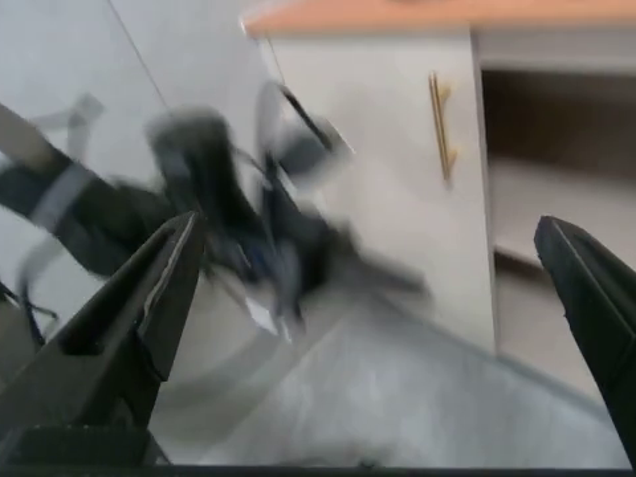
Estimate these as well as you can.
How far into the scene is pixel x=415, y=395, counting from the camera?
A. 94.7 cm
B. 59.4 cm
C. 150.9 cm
A
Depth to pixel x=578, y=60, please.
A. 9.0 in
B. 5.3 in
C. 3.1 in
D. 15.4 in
D
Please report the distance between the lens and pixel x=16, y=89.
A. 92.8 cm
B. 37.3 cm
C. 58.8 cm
C
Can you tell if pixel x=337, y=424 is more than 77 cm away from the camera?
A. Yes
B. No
A
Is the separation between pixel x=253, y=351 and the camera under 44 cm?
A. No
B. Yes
A
